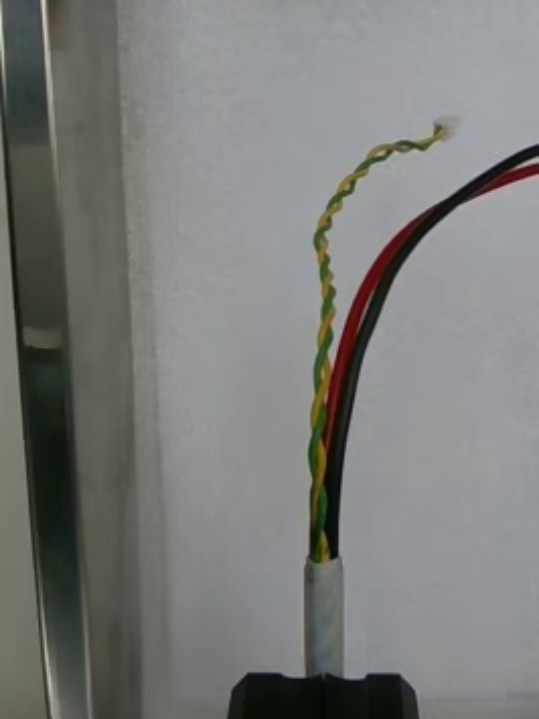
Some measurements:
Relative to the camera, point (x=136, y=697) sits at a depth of 21.3 cm.
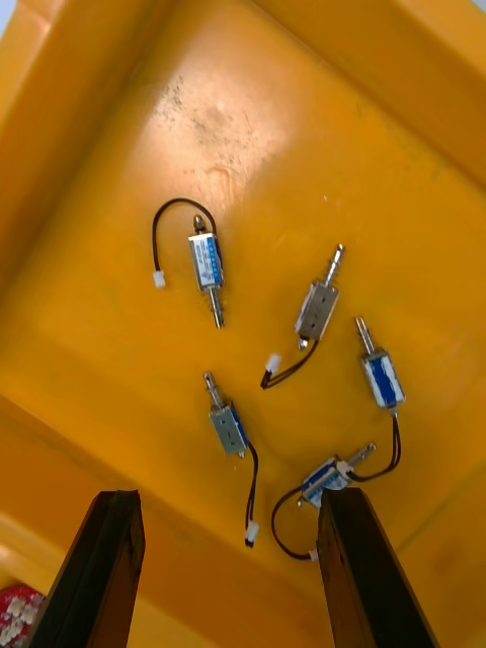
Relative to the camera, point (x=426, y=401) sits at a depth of 24.1 cm.
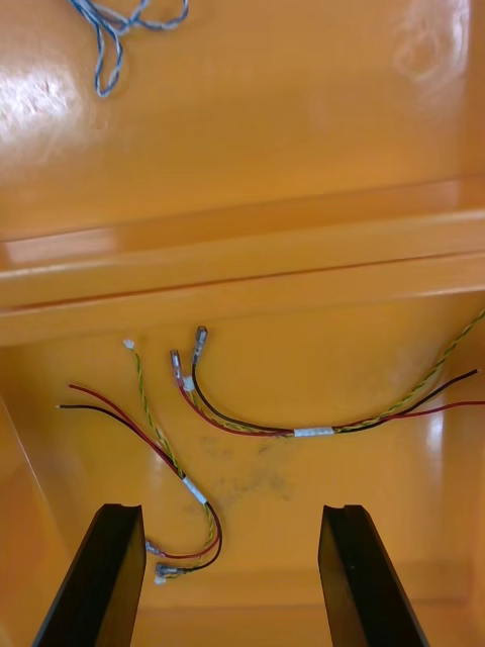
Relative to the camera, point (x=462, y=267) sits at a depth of 14.3 cm.
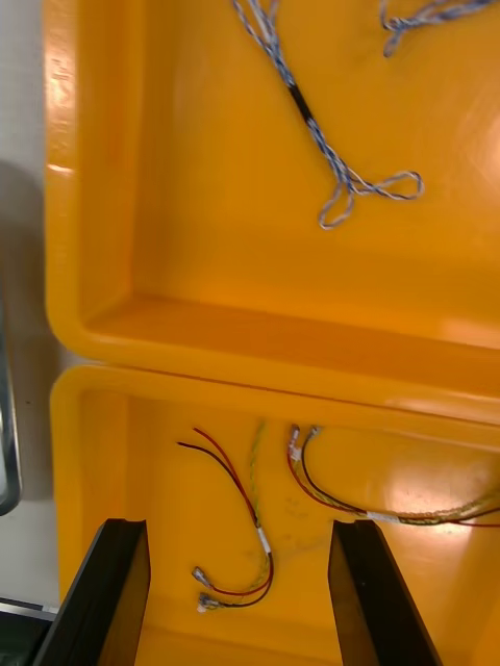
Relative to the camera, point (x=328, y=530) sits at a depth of 31.1 cm.
